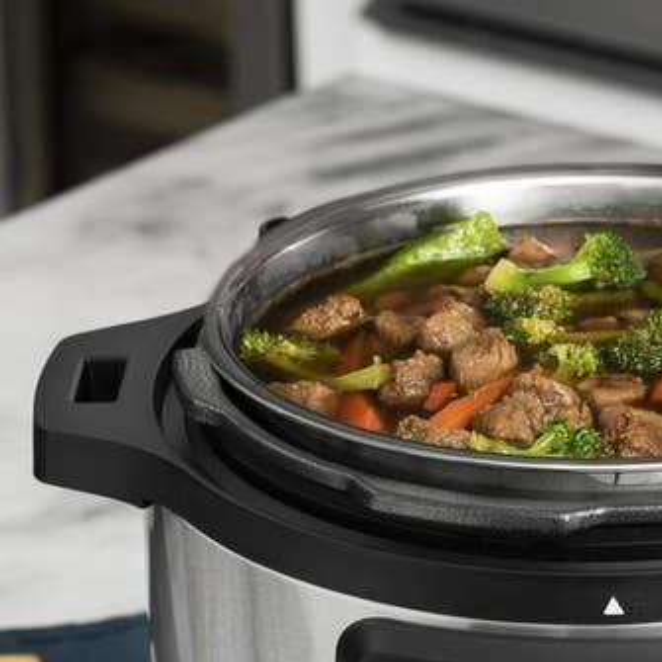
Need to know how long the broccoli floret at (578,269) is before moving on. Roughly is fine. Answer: Looks like 5 cm.
